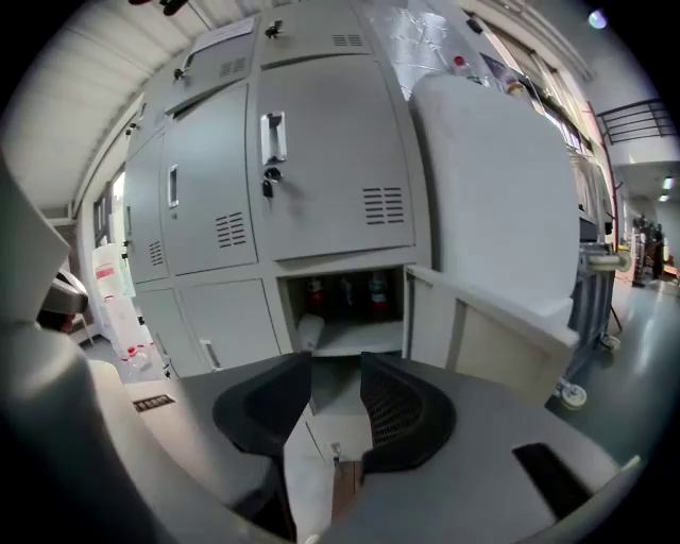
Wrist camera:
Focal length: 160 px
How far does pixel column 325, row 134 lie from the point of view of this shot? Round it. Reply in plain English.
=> It's roughly 0.22m from the lens.
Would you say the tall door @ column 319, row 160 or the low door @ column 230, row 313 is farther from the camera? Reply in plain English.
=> The low door is further.
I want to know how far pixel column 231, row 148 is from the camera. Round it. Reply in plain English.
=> It's about 0.24m away.
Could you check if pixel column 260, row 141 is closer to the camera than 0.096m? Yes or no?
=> no
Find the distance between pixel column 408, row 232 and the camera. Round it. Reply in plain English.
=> The depth is 0.26m.
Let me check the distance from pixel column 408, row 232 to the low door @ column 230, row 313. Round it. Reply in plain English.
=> Just about 0.40m.
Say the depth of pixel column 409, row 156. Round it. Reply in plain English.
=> The depth is 0.23m.
